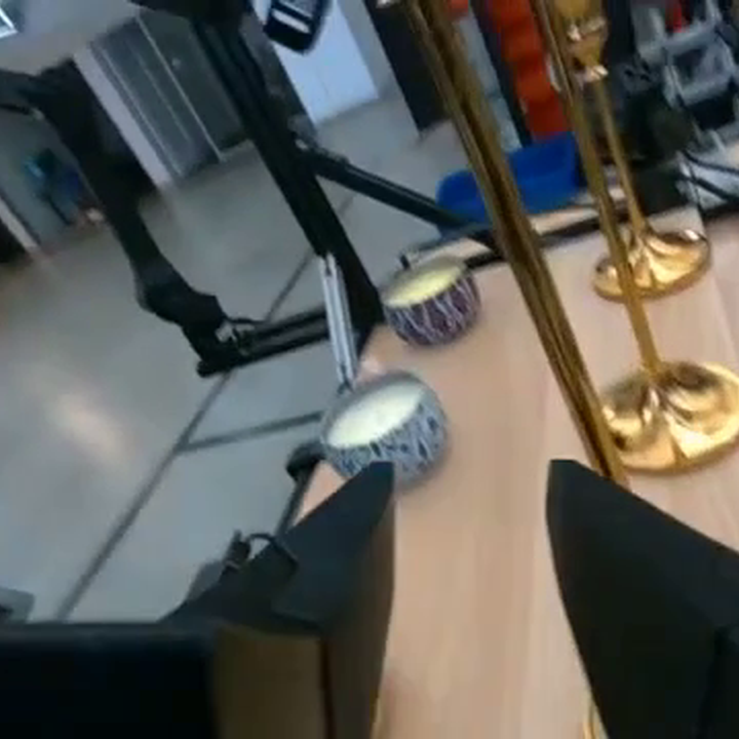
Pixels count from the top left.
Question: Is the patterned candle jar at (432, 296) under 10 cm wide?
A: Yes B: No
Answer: A

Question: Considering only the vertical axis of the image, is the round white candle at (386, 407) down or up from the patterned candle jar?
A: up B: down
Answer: B

